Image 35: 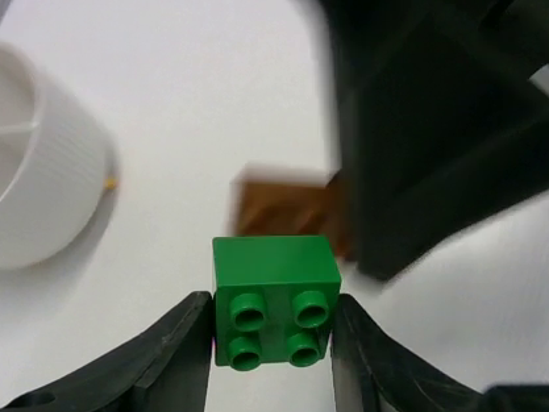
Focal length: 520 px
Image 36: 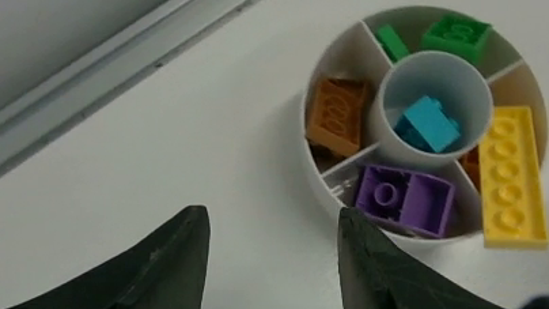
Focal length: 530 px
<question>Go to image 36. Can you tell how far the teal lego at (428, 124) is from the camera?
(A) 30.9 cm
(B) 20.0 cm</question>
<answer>(A)</answer>
